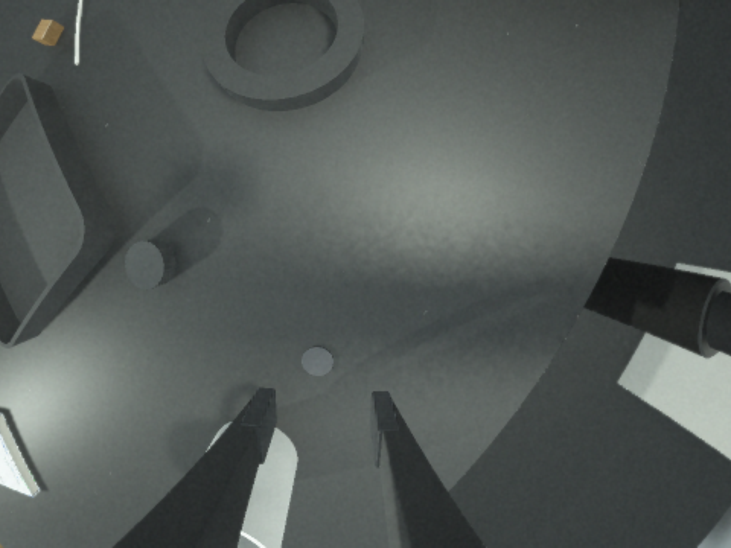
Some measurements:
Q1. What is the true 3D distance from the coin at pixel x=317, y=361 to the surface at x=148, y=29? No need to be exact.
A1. It comes to 12 inches.

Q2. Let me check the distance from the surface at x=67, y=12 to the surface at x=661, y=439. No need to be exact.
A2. Estimated: 87 inches.

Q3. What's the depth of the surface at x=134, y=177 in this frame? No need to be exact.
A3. It's 8 inches away.

